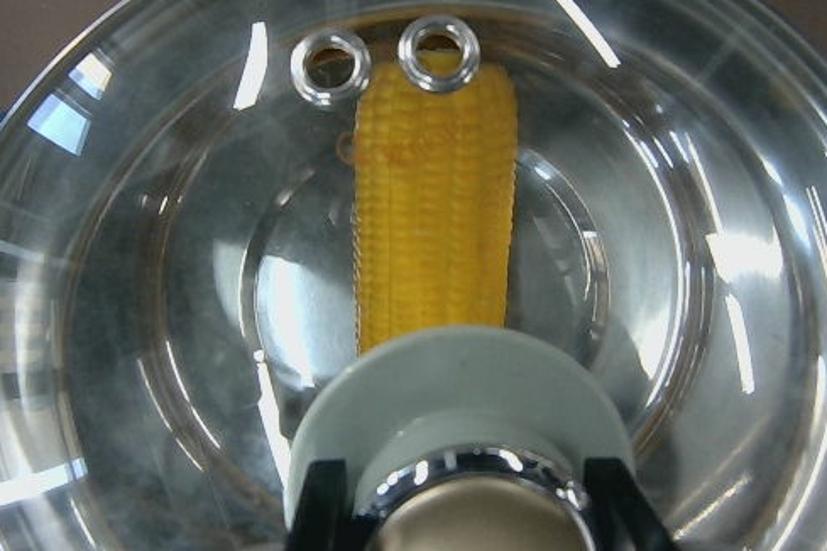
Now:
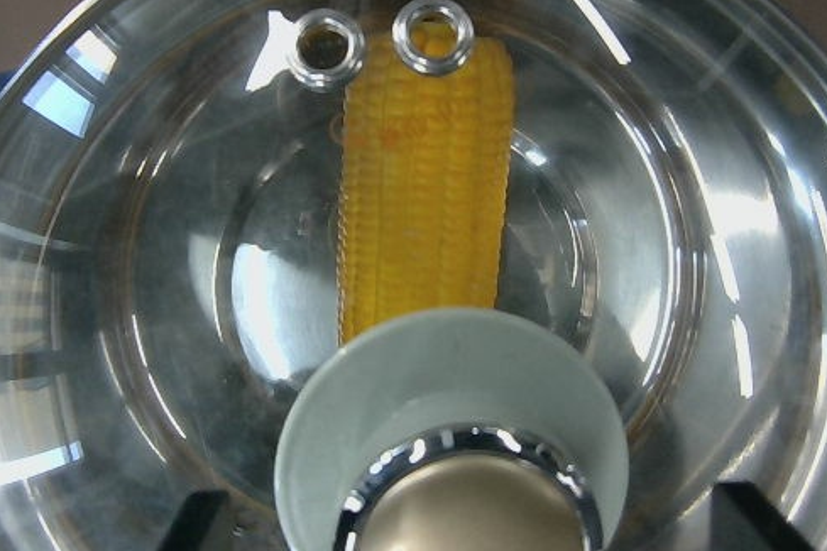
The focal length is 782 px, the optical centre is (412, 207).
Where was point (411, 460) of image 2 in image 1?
[416, 482]
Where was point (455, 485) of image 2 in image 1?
[459, 507]
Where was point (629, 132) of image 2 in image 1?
[636, 147]
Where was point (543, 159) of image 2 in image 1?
[552, 173]
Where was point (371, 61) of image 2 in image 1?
[376, 87]
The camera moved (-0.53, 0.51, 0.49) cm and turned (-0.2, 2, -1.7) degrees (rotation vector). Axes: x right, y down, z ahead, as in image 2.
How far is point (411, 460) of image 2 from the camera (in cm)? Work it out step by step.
Same point in image 1: (416, 482)
Lens distortion: small
With the camera's turn undone = (416, 482) rotated by (0.2, -2, 1.7) degrees = (381, 479)
Parallax in x = 381 - 411 = -30 px
Pixels from centre = 381 - 412 = -31 px
Depth = (focal length · move right - pixels from centre · move ahead) / parallax = (782 · (-0.53) - (-31) · 0.49) / (-30) = (-414.46 - (-15.19)) / (-30) = -399.27 / (-30) = 13.3 cm
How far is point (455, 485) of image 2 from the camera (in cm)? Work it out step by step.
Same point in image 1: (459, 507)
Lens distortion: small
With the camera's turn undone = (459, 507) rotated by (0.2, -2, 1.7) degrees = (423, 504)
Parallax in x = 423 - 455 = -32 px
Pixels from centre = 423 - 412 = 11 px
Depth = (focal length · move right - pixels from centre · move ahead) / parallax = (782 · (-0.53) - 11 · 0.49) / (-32) = (-414.46 - 5.39) / (-32) = -419.85 / (-32) = 13.1 cm
